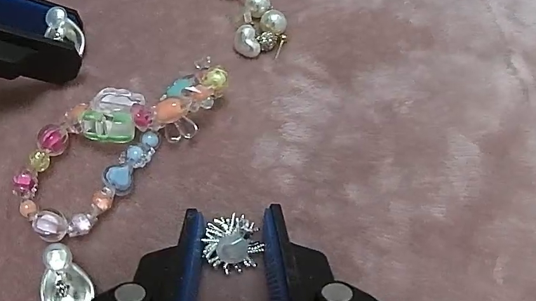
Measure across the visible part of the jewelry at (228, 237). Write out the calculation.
True size ≈ 1.8 cm
Edge pixels: (221, 217), (241, 271)
Size in the image = √((241 − 221)² + (271 − 217)²) = 58 px
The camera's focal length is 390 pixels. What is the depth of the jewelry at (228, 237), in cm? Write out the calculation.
Distance from the camera = focal length × true size ÷ size in the image = 390 × 1.8 ÷ 58 = 12.1 cm
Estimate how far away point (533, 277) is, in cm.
10.1
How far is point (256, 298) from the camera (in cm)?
10.6
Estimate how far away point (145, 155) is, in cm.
13.3
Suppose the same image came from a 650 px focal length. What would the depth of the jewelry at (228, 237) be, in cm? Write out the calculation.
Distance from the camera = focal length × true size ÷ size in the image = 650 × 1.8 ÷ 58 = 20.2 cm
